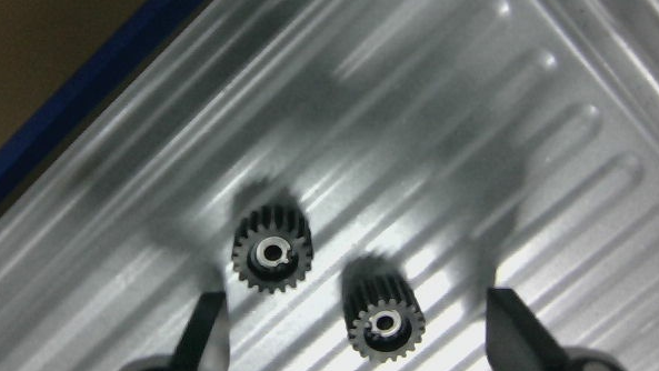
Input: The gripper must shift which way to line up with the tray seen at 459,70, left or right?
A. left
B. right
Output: B
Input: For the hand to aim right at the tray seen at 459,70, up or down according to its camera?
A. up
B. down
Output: A
